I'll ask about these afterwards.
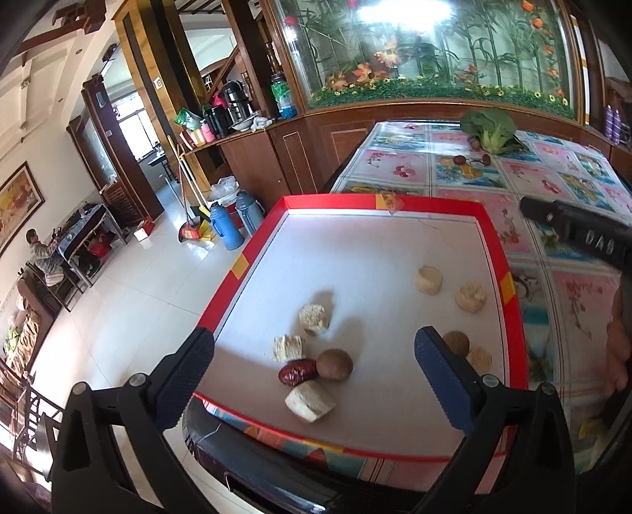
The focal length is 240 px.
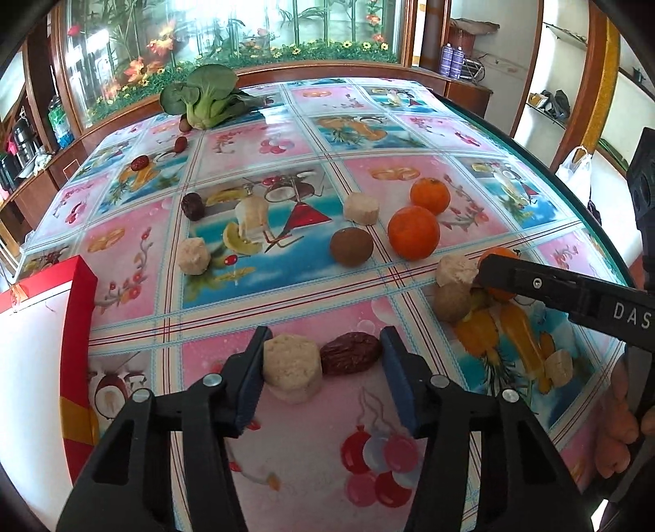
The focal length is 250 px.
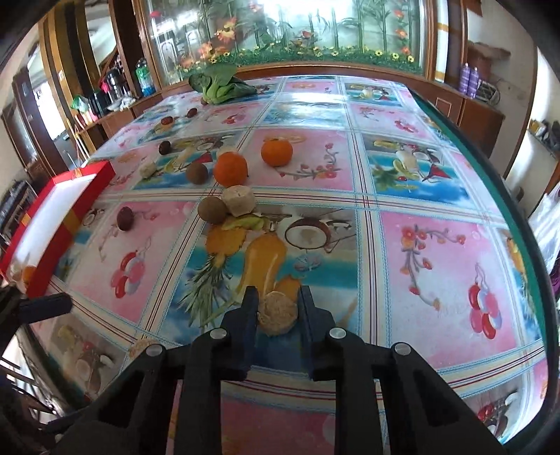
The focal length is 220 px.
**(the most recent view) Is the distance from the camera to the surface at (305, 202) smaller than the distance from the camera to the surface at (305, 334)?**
no

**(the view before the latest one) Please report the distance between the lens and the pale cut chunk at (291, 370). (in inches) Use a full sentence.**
The pale cut chunk at (291, 370) appears at a camera distance of 3.6 in.

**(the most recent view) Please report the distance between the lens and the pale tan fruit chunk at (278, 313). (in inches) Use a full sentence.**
The depth of the pale tan fruit chunk at (278, 313) is 4.3 in.

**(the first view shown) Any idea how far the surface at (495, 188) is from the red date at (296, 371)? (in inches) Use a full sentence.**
The 3D distance between the surface at (495, 188) and the red date at (296, 371) comes to 14.6 in.

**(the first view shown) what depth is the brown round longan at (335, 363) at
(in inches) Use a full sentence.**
The brown round longan at (335, 363) sits 5.9 in from the camera.

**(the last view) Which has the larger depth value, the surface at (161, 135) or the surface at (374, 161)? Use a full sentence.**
Between the surface at (161, 135) and the surface at (374, 161), the one lying at greater depth is the surface at (161, 135).

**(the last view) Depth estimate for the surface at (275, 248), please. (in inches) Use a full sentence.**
The surface at (275, 248) lies at roughly 6.0 in from the camera.

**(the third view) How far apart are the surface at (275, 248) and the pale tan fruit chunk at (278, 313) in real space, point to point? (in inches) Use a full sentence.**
The real-world distance between the surface at (275, 248) and the pale tan fruit chunk at (278, 313) is approximately 2.2 in.

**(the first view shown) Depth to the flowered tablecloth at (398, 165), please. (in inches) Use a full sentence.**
The z-distance from the camera to the flowered tablecloth at (398, 165) is 15.7 in.

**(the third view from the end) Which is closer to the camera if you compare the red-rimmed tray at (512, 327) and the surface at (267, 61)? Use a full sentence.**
Looking at the red-rimmed tray at (512, 327) and the surface at (267, 61), what sits nearer the lens is the red-rimmed tray at (512, 327).

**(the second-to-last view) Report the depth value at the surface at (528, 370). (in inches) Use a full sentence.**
The camera is separated from the surface at (528, 370) by 4.3 in.

